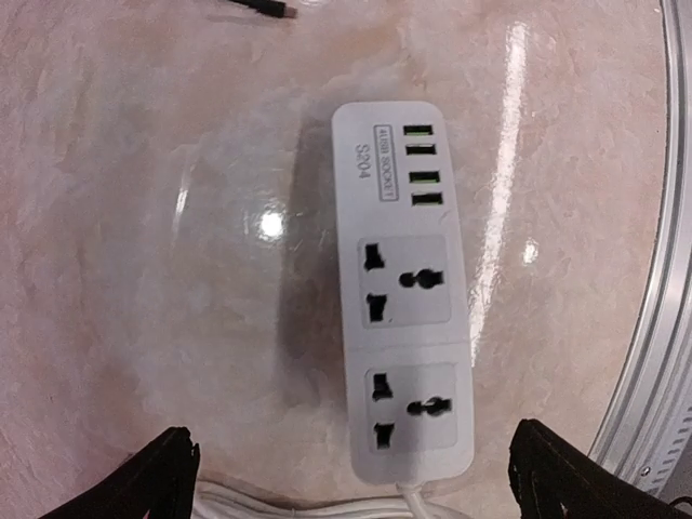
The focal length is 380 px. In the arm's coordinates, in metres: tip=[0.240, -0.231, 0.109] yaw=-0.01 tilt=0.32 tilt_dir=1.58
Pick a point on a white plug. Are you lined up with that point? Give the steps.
White plug: pixel (407, 345)
Going straight down, the gripper lands at: (351, 377)
Gap right in the image ≈ 0.022 m
Gap up in the image ≈ 0.011 m
Image right, in the arm's axes = (cos(yaw), sin(yaw)) = (cos(-0.01), sin(-0.01)) = (1.000, -0.010)
Image up, in the arm's axes = (-sin(yaw), cos(yaw)) = (0.010, 1.000)
Move = gap right × image right + gap up × image up = 0.022 × (1.000, -0.010) + 0.011 × (0.010, 1.000) = (0.022, 0.011) m
Target = tip + move = (0.240, -0.231) + (0.022, 0.011) = (0.262, -0.220) m
Distance to move = √(0.022² + 0.011²) = 0.025 m
Lined up (within 0.02 m)? 0.025 ≥ 0.02, so no
